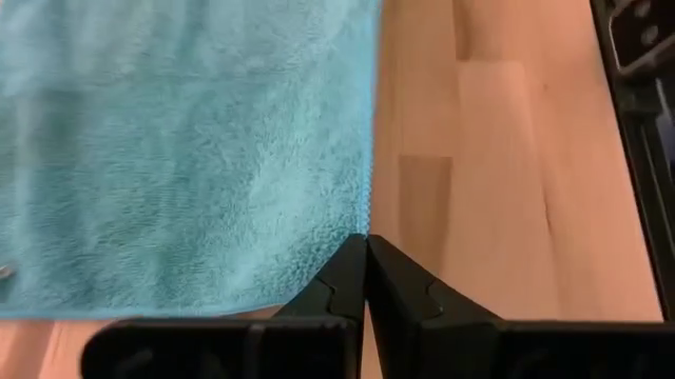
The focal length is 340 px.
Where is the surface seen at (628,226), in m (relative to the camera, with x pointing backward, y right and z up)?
(-0.189, 0.161, -0.019)

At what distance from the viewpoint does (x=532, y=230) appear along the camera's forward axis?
0.623 ft

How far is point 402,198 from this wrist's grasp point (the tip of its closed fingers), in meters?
0.093

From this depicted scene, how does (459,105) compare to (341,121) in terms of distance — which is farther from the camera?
(459,105)

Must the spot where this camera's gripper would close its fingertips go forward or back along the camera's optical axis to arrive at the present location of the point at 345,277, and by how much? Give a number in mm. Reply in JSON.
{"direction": "back", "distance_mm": 36}

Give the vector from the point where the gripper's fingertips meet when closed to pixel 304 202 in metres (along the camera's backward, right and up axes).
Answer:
(-0.063, -0.028, 0.014)

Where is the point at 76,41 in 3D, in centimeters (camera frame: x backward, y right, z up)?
(-21.2, -16.6, 9.5)

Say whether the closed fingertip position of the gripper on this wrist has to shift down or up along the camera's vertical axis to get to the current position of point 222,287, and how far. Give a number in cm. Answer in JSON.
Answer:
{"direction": "down", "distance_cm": 2.9}

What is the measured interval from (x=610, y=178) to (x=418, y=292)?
19.6 cm

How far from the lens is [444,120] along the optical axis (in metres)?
0.212

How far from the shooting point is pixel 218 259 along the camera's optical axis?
6.96 inches

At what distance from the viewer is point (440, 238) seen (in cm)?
19.0

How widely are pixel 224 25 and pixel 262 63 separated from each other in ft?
0.127

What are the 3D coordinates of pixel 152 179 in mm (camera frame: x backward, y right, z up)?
(-190, -105, 7)

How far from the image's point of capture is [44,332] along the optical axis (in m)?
0.179

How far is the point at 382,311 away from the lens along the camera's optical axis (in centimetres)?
8.0

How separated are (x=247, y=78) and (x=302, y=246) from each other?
0.109 m

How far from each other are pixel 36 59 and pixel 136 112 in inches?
2.92

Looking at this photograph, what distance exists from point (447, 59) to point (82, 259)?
0.813ft

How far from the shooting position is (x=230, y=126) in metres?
0.197

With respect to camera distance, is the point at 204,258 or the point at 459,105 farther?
the point at 459,105

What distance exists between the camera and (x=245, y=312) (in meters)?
0.164

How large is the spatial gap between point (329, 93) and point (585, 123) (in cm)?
16.0

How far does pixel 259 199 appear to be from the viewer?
182 mm

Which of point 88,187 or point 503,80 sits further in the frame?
point 503,80
